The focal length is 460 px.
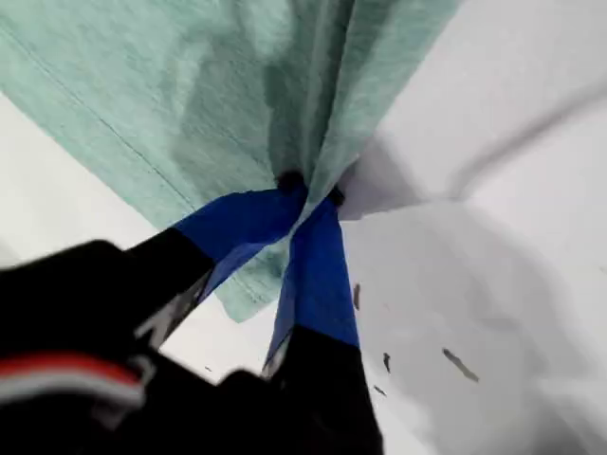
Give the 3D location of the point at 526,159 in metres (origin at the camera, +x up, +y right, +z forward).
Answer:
(0.014, 0.046, 0.096)

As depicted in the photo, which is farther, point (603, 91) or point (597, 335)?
point (597, 335)

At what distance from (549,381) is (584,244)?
55 mm

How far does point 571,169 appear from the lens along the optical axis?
9.3 centimetres

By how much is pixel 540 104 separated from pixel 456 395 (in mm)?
106

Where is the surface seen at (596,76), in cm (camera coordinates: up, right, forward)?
(2.6, 5.1, 8.1)

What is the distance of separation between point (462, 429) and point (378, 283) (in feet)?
0.25

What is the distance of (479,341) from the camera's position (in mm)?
135

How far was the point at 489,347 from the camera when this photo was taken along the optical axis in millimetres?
135

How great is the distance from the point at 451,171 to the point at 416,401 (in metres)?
0.10

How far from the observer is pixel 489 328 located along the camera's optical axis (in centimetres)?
13.0

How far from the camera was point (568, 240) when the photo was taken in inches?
4.06

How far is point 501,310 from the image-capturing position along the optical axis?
0.405 ft

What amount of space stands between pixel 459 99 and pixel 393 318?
0.07m

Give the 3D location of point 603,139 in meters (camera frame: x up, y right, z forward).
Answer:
(0.016, 0.056, 0.087)

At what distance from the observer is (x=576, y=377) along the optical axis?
132 millimetres

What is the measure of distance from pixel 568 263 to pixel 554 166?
0.088ft

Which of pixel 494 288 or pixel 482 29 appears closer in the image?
pixel 482 29

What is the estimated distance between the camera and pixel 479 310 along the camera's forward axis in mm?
126

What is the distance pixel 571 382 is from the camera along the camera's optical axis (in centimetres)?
13.4

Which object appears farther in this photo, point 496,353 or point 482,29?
point 496,353
